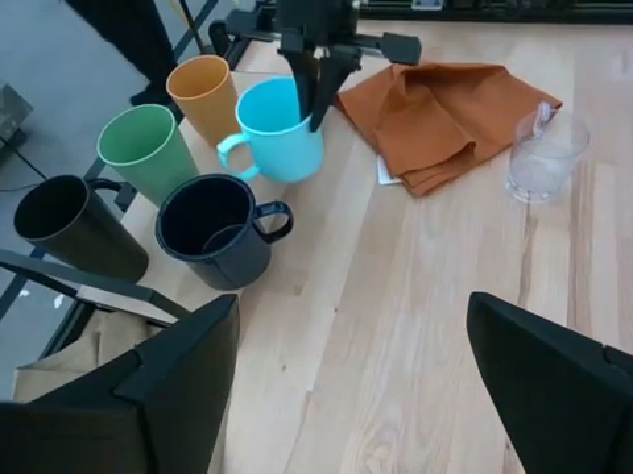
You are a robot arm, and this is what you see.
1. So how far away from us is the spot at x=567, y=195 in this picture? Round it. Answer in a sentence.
From the lens, the spot at x=567, y=195 is about 20 inches away.
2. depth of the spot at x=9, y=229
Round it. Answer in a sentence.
The spot at x=9, y=229 appears at a camera distance of 74 inches.
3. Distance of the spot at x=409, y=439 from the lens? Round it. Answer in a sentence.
The estimated depth of the spot at x=409, y=439 from the camera is 16 inches.
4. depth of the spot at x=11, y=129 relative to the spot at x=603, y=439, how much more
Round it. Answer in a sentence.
Relative to the camera, the spot at x=11, y=129 is deeper than the spot at x=603, y=439 by 82 inches.
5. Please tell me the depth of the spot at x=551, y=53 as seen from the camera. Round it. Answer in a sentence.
Looking through the camera, the spot at x=551, y=53 is about 25 inches away.
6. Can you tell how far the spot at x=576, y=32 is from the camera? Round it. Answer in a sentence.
The spot at x=576, y=32 appears at a camera distance of 26 inches.
